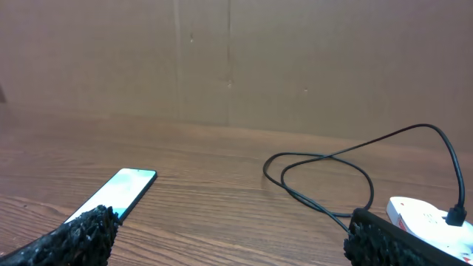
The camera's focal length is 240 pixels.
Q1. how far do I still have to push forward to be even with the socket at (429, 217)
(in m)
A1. 0.140

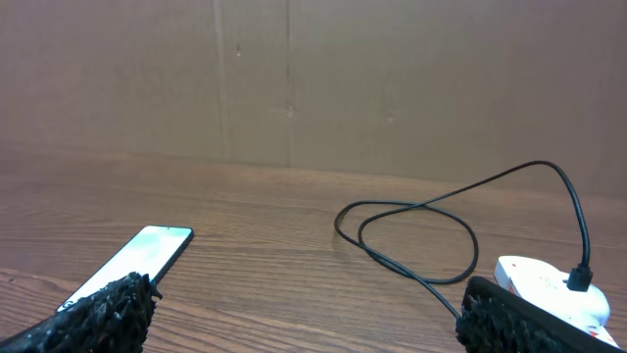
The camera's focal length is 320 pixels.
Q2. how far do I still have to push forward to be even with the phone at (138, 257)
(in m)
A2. 0.235

